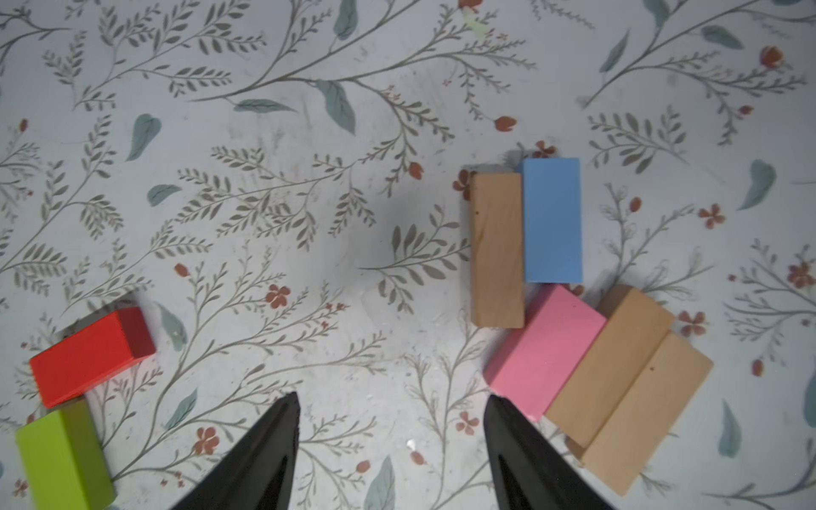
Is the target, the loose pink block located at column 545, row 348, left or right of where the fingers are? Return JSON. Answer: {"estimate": "right"}
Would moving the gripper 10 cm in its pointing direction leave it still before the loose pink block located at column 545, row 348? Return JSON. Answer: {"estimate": false}
